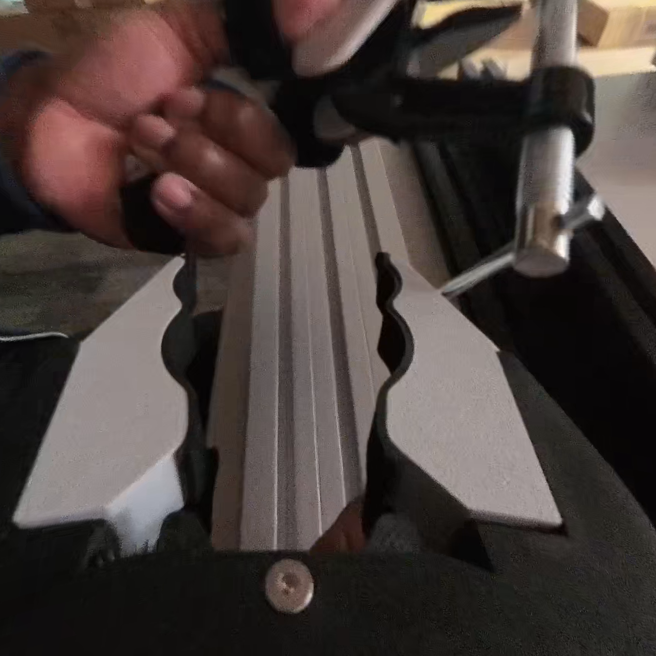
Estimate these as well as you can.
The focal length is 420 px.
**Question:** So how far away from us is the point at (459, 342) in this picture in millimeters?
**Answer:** 100 millimetres, roughly.

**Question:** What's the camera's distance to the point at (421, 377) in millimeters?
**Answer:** The depth is 90 millimetres.

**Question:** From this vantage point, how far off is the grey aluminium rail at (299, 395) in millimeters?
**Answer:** The camera is 219 millimetres from the grey aluminium rail at (299, 395).

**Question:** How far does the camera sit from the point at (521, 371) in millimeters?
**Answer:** The point at (521, 371) sits about 93 millimetres away.

